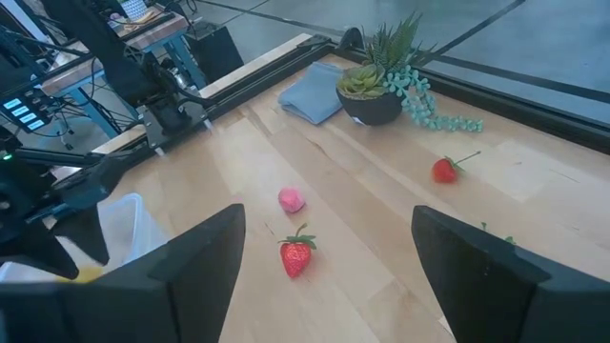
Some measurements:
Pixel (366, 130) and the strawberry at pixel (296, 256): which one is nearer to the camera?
The strawberry at pixel (296, 256).
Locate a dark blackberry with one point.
Can't see any dark blackberry.
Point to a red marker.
No red marker visible.
